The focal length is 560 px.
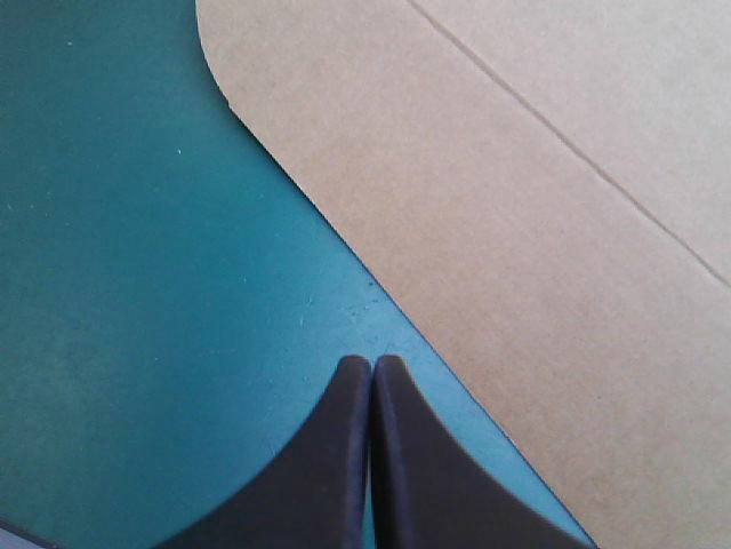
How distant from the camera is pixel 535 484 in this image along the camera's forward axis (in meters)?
0.216

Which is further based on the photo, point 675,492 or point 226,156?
point 226,156

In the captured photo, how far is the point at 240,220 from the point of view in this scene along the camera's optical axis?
0.263 m

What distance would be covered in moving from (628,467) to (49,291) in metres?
0.253

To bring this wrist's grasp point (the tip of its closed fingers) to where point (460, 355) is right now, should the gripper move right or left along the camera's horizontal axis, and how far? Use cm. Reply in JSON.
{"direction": "right", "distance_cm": 3.9}

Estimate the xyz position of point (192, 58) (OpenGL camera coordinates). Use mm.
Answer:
(-89, 99, -297)

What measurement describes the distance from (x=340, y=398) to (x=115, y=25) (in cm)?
28.6

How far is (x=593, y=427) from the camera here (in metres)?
0.221

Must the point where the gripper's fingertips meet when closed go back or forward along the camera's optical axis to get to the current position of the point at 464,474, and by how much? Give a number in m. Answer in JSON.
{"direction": "back", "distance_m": 0.046}

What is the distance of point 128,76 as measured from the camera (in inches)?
11.62

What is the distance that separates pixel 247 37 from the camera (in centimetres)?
29.8

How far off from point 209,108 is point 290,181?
6.0 centimetres

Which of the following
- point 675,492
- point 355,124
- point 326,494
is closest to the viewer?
point 326,494

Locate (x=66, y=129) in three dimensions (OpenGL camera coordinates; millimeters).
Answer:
(-149, 59, -286)

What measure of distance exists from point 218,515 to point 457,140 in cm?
22.7

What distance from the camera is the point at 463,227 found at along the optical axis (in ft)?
0.826

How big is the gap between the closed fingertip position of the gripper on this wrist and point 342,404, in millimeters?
28

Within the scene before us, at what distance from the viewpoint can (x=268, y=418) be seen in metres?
0.231

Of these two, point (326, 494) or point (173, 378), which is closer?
point (326, 494)

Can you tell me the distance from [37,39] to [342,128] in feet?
0.580

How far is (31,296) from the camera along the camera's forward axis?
0.842 ft

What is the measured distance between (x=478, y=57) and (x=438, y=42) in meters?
0.022

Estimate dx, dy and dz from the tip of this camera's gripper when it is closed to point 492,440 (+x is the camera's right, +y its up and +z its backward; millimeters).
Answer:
(49, -43, -99)

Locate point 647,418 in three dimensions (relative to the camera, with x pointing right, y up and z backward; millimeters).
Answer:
(109, -66, -220)

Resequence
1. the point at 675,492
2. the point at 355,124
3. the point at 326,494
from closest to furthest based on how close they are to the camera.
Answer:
the point at 326,494 → the point at 675,492 → the point at 355,124

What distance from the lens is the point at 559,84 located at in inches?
10.91

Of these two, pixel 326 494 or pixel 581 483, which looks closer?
pixel 326 494
